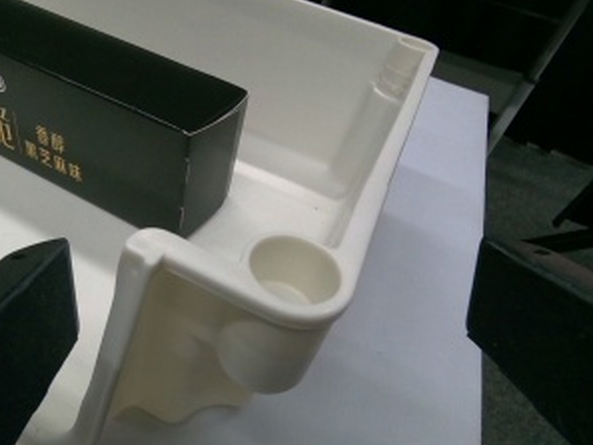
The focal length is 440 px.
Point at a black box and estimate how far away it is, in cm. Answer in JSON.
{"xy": [52, 112], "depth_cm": 17.0}
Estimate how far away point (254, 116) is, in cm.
25.5
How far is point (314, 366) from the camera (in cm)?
15.5
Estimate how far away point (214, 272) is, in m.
0.068
